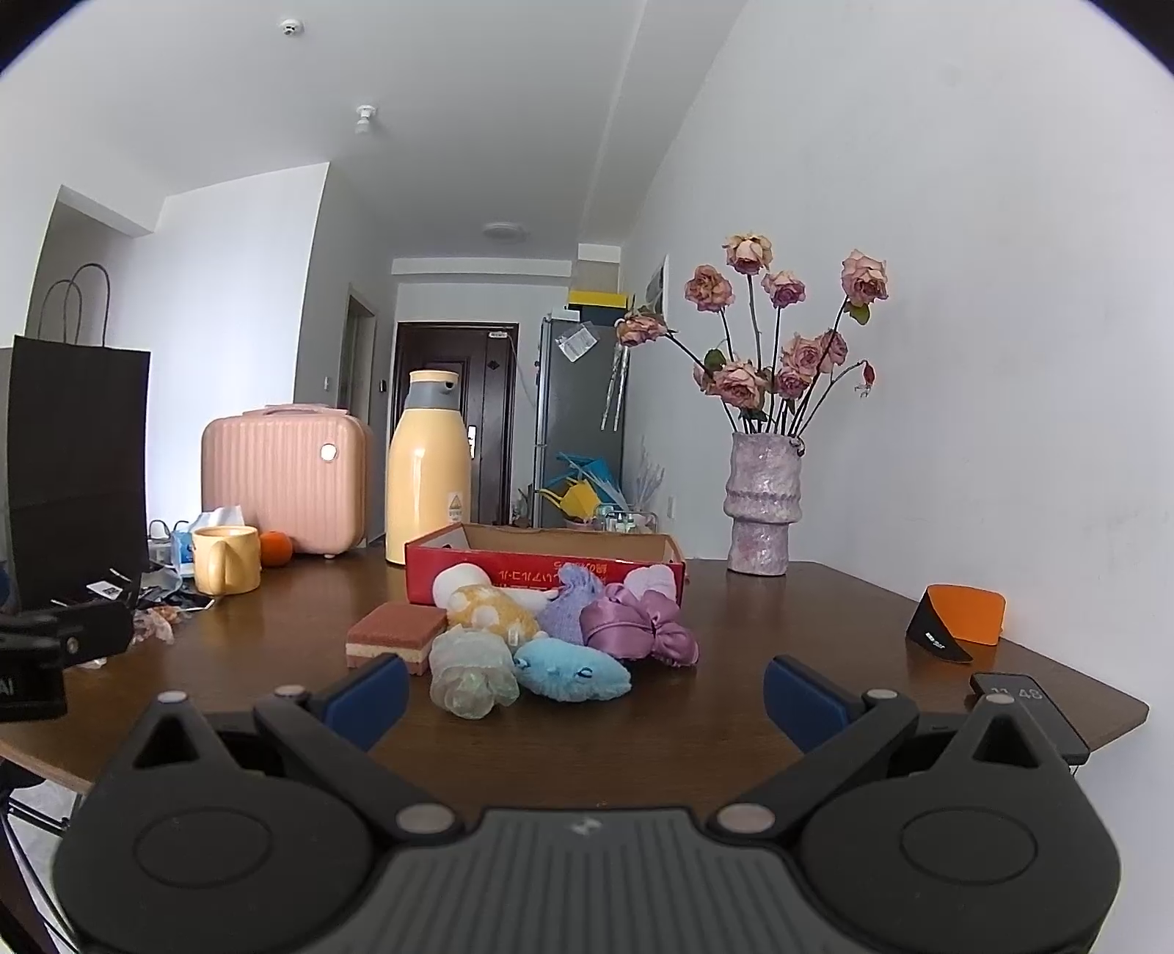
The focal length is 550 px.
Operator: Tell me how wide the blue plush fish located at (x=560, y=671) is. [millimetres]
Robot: 43
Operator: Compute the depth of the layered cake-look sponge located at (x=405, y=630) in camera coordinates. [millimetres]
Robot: 443
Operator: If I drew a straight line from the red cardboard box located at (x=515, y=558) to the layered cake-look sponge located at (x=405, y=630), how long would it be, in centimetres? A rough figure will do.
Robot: 19
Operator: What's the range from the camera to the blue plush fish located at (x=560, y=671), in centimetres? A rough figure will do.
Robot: 38
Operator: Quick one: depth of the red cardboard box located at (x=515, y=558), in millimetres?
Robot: 612
